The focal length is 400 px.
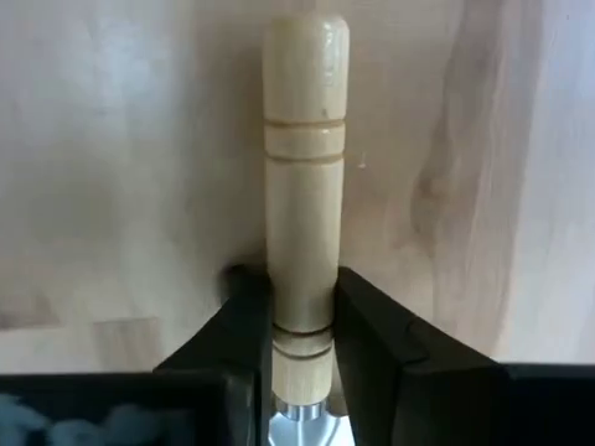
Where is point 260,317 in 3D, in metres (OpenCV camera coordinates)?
(-0.007, 0.018, 0.076)

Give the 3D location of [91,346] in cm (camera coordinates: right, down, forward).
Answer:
(-5.7, 3.4, 10.9)

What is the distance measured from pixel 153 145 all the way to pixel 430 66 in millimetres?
68

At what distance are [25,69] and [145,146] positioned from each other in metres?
0.029

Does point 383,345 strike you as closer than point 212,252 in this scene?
Yes

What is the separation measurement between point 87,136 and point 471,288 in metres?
0.112

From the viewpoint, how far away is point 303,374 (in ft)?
0.333

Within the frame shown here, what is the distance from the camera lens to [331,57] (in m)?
0.077

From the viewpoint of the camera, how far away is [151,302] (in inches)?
4.21

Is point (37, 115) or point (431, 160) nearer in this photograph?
point (37, 115)

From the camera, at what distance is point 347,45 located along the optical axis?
80 millimetres

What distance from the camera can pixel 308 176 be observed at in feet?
0.277

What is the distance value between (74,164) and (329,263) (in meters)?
0.063

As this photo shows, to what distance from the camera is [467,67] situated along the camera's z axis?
0.098m

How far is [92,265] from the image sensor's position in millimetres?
100

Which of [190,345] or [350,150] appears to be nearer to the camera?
[190,345]

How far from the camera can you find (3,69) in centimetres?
8.0
